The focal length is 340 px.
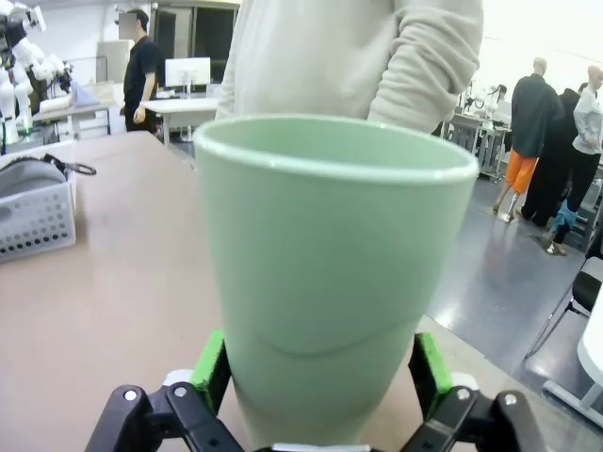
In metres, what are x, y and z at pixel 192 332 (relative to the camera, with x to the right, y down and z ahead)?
(-0.082, 0.074, 0.240)

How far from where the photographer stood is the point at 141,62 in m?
2.073

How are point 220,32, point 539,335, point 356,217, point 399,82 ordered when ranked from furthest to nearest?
1. point 220,32
2. point 539,335
3. point 399,82
4. point 356,217

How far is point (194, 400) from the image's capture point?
89mm

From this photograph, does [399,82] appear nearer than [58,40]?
Yes

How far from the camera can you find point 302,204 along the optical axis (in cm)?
6.3

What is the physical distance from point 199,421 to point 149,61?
103.82 inches

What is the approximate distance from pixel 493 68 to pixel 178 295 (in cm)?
609.2

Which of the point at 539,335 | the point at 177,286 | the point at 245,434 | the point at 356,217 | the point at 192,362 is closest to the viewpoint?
the point at 356,217

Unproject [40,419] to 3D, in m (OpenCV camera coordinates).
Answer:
(-0.163, 0.116, 0.145)

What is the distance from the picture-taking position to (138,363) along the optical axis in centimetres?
20.6

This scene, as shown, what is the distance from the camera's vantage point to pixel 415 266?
74 mm

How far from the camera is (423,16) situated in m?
0.335

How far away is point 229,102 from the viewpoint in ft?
1.972

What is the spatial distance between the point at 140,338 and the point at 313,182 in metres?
0.223

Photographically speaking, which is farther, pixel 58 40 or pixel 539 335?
pixel 58 40

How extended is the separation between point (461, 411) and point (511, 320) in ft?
6.507

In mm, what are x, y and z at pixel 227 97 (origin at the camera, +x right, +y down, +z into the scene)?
(-141, -261, 601)

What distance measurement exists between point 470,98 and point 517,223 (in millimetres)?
2230

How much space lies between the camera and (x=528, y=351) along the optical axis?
4.605 ft

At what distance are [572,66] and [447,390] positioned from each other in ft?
19.415

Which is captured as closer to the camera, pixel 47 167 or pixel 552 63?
pixel 47 167

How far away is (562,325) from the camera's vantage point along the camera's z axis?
158.4cm
